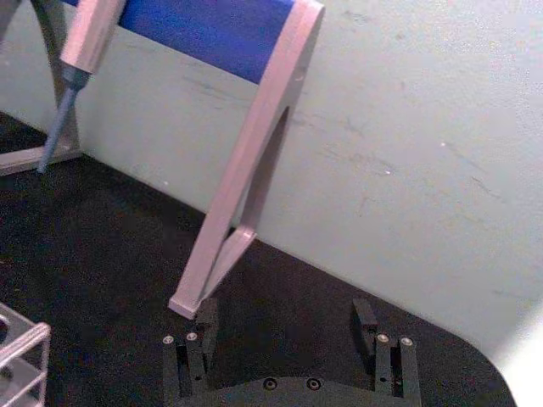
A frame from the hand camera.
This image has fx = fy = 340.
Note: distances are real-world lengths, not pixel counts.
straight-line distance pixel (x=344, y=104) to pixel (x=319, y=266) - 209 mm
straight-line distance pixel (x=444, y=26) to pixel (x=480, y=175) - 158 mm
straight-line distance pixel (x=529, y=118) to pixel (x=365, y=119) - 158 mm
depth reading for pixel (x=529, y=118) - 328 mm
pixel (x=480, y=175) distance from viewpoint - 358 mm
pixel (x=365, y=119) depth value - 370 mm
